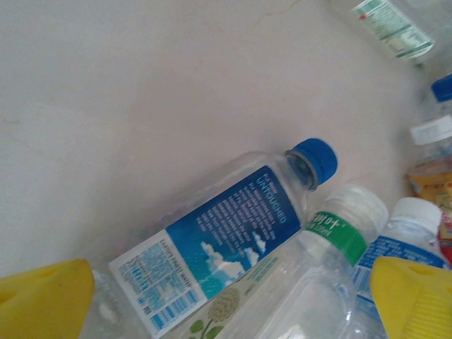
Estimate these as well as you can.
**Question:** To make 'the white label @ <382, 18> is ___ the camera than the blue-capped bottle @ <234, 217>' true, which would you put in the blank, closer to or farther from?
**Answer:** Farther from.

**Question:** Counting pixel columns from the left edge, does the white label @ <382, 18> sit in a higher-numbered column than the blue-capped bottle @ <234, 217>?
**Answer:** Yes.

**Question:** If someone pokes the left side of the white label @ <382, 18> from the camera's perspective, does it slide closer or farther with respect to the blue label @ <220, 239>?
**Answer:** Farther.

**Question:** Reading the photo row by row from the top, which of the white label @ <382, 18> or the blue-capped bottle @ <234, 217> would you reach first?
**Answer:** The white label.

